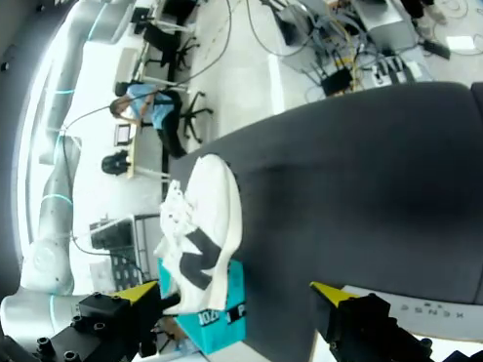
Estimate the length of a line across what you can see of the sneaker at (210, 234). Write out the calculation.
True span ≈ 12.2 cm
Edges: (164, 234), (241, 234)
Span in pixels = 241 - 164 = 77 px
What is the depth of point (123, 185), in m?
2.860
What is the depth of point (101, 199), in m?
2.657
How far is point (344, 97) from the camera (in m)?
0.312
